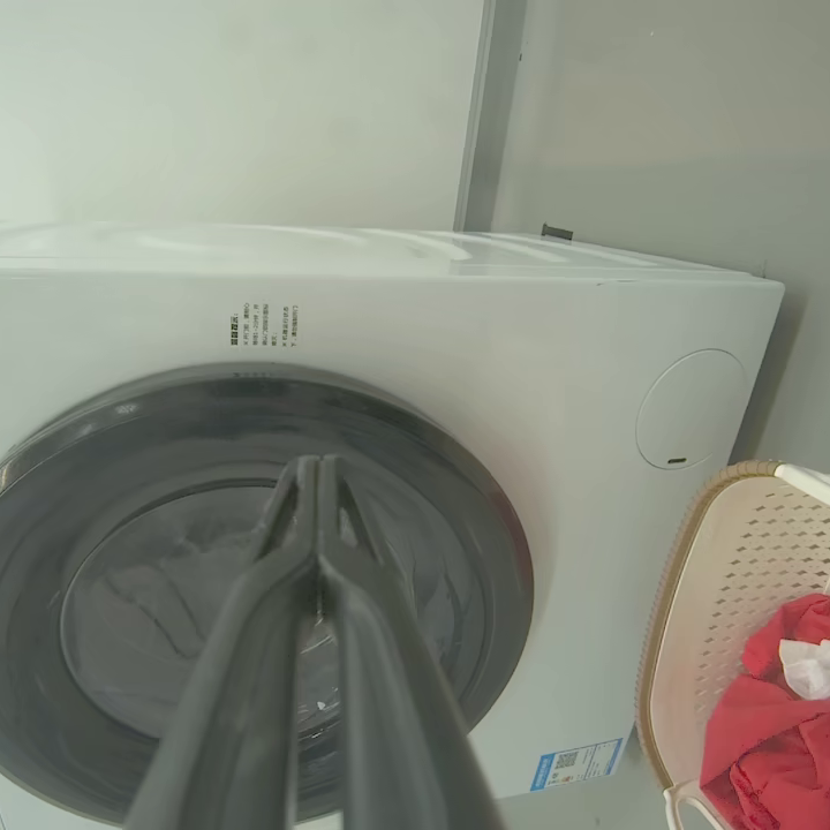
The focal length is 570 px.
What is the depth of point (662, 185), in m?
0.615
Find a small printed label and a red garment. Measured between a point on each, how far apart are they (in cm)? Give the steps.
Small printed label: at (576, 764), depth ≈ 67.4 cm
Red garment: at (817, 764), depth ≈ 35.1 cm
Gap in the image plane ≈ 17.1 cm
Depth gap = 67.4 - 35.1 = 32.3 cm
Distance = √(gap in the image plane² + depth gap²) = √(17.1² + 32.3²) = 36.5 cm
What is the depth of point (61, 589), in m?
0.445
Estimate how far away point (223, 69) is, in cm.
83.1
